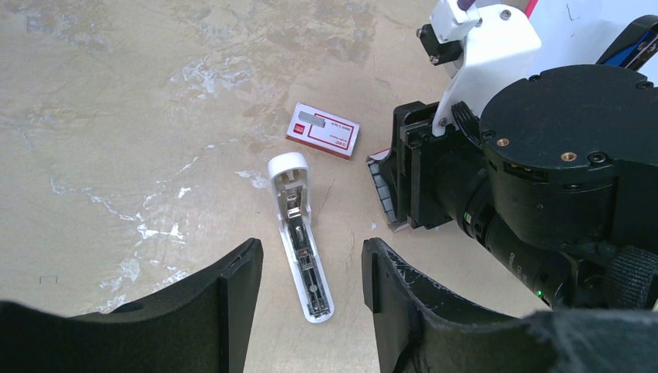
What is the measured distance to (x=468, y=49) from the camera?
0.606ft

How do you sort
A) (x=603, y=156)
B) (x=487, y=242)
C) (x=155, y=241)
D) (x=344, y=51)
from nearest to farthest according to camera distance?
(x=603, y=156), (x=487, y=242), (x=155, y=241), (x=344, y=51)

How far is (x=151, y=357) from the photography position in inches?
2.16

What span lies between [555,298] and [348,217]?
8.23 inches

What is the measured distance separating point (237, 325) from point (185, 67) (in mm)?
311

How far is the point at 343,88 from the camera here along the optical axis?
1.200 ft

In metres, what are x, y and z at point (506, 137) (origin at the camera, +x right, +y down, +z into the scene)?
(0.065, -0.020, 0.126)

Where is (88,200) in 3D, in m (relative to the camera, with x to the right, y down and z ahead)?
(-0.225, 0.009, 0.303)

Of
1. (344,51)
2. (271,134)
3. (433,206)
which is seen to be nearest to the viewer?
(433,206)

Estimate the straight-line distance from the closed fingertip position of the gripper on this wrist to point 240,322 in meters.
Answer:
0.050

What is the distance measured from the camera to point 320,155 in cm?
35.0

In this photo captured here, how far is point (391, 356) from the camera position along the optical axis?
9.4cm

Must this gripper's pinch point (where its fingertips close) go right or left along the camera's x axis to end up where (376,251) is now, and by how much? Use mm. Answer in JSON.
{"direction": "right", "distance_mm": 24}

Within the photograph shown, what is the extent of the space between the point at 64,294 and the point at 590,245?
1.242 feet

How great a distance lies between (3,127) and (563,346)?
42.4cm

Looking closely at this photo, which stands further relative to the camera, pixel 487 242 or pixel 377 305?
pixel 487 242

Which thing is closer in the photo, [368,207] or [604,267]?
[604,267]

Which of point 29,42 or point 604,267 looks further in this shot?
point 29,42

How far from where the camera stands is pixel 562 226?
12.6cm

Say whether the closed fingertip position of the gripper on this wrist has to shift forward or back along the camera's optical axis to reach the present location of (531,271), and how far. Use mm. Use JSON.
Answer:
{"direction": "forward", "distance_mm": 19}

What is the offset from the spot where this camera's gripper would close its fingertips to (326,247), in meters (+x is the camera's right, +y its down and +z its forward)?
(0.000, 0.033, 0.188)

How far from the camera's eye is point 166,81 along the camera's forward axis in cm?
33.2

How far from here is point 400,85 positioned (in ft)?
1.245

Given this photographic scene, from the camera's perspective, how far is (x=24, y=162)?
0.977 feet

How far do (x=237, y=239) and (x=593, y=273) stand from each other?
0.272m

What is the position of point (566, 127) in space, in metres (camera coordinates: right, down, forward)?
(0.082, -0.022, 0.116)

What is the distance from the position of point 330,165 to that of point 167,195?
0.532 feet
